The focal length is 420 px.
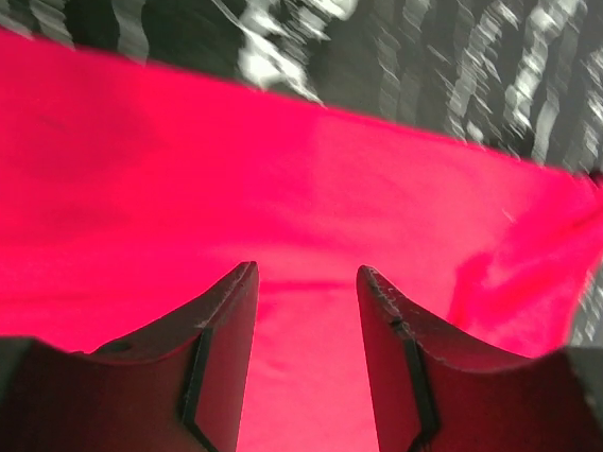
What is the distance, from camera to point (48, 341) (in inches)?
7.25

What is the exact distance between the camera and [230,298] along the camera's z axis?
0.108 m

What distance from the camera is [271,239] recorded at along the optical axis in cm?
22.7

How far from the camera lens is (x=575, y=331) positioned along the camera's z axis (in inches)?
20.29

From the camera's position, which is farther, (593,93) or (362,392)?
(593,93)

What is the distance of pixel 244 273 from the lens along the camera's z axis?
132mm

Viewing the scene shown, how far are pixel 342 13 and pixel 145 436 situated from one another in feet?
0.687

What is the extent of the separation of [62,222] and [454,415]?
16.9 centimetres

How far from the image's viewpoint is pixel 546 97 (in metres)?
0.324

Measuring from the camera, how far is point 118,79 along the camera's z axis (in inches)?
6.53

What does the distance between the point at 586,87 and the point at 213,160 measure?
13.44 inches

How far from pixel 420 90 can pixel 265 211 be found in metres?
0.125

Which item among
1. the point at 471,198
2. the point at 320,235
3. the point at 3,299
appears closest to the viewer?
the point at 3,299

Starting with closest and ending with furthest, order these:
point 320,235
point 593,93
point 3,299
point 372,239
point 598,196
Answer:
1. point 3,299
2. point 320,235
3. point 372,239
4. point 593,93
5. point 598,196

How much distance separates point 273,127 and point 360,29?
73 mm

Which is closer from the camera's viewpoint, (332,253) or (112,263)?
(112,263)

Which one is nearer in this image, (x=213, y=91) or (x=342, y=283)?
(x=213, y=91)

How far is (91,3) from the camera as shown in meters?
0.156

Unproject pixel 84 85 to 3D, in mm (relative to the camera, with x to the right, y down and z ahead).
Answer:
(-84, -55, 161)

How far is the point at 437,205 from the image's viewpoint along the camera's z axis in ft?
0.949

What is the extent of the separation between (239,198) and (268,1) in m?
0.093

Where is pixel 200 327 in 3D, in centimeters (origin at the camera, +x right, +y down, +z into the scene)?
(-2.1, 2.1, 8.8)

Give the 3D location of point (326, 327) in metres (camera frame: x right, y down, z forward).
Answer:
(0.017, 0.067, 0.274)
